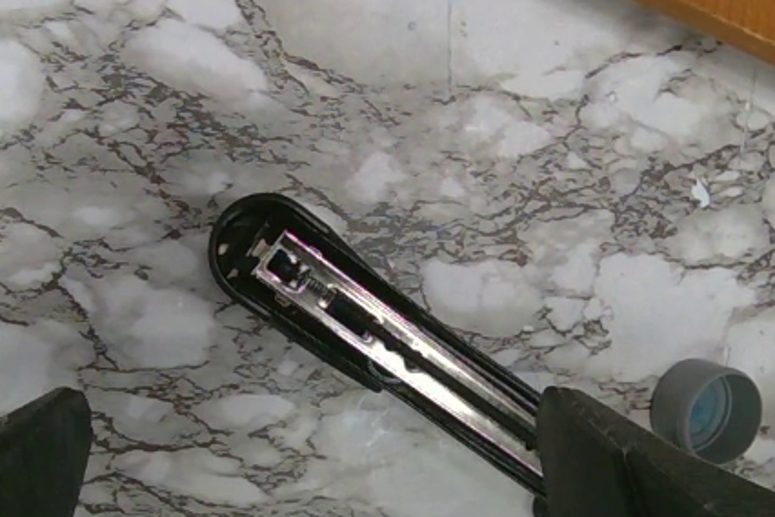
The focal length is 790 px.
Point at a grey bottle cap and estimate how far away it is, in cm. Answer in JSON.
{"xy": [703, 410], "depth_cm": 25.3}
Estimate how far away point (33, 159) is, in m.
0.19
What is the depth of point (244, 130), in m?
0.20
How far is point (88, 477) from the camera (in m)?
0.20
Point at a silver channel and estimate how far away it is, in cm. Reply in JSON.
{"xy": [322, 283], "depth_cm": 20.2}
